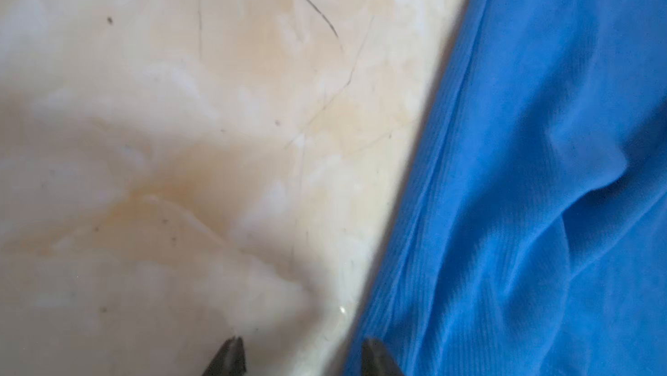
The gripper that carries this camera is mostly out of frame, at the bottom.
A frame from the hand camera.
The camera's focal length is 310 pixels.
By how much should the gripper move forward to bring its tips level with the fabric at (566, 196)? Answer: 5.4 cm
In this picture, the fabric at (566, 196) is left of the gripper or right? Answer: right
